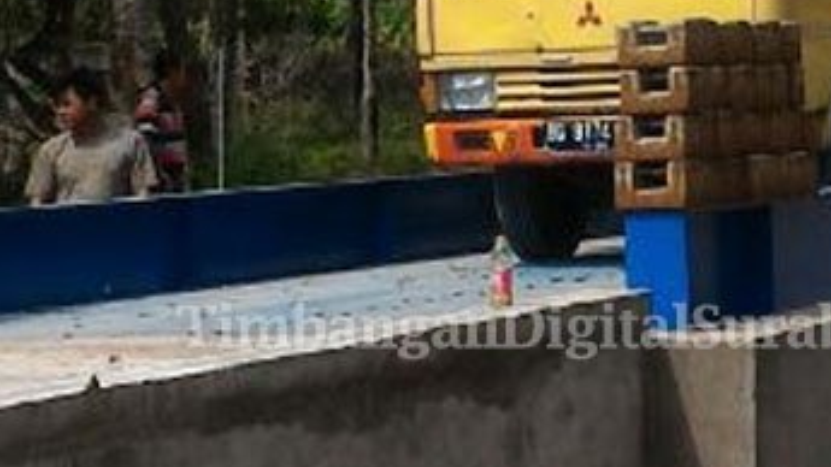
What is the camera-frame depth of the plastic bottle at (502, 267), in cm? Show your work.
Edges: (504, 234), (500, 308)
Real size parallel to the image plane ~ 25.8 cm
Apparent size = sqrt((504 - 500)**2 + (308 - 234)**2) = 74 px
Focal length ~ 2750 px
Depth = focal length * real size / apparent size = 2750 * 25.8 / 74 = 958.8 cm
